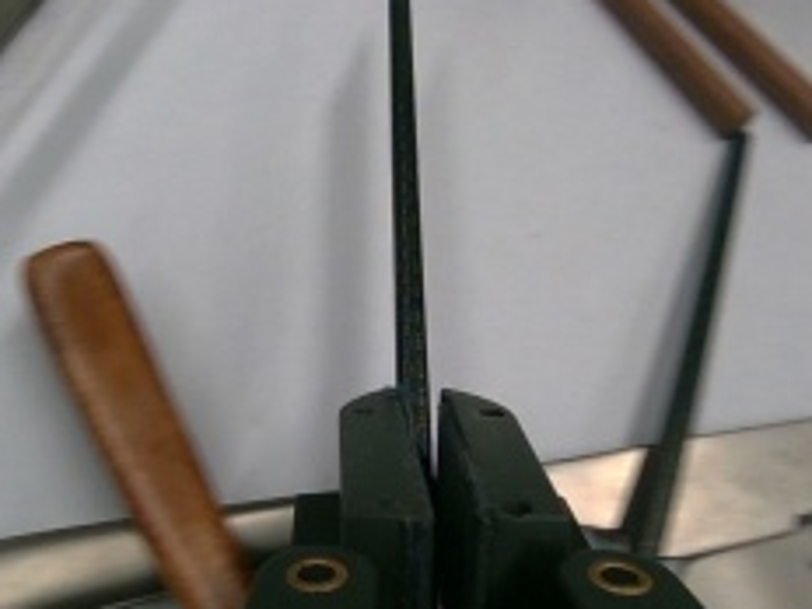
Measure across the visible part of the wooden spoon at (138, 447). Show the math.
Actual span ≈ 1.3 cm
Edge pixels: (106, 462), (182, 427)
Span in pixels = √((182 − 106)² + (462 − 427)²) = 84 px
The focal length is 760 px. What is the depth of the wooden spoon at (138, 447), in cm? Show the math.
Distance from the camera = focal length × actual span / span in pixels = 760 × 1.3 / 84 = 11.8 cm
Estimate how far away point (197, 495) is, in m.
0.119
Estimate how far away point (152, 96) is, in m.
0.175
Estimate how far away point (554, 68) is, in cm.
18.7
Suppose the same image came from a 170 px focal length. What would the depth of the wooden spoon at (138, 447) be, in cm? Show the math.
Distance from the camera = focal length × actual span / span in pixels = 170 × 1.3 / 84 = 2.6 cm
